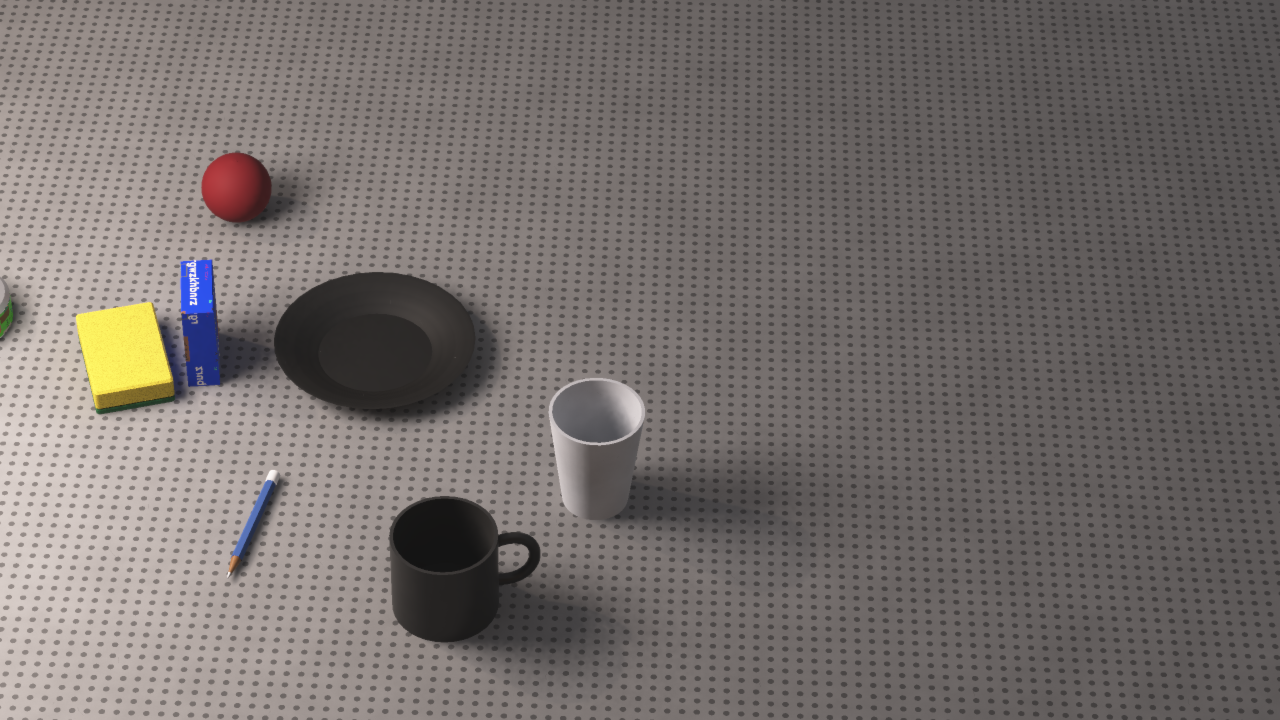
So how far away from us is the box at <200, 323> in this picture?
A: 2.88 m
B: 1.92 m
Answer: A
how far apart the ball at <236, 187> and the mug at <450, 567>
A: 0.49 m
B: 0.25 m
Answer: A
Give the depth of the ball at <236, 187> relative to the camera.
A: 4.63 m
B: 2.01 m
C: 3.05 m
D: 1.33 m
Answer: C
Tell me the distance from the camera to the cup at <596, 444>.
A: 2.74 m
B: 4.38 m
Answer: A
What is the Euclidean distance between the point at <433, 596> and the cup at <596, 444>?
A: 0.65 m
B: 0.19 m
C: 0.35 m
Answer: B
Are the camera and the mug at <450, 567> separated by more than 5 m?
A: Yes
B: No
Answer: B
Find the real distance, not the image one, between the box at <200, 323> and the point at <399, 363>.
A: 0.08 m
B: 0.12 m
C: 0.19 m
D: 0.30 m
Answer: C
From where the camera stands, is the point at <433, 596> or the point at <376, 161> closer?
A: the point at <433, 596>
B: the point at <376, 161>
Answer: A
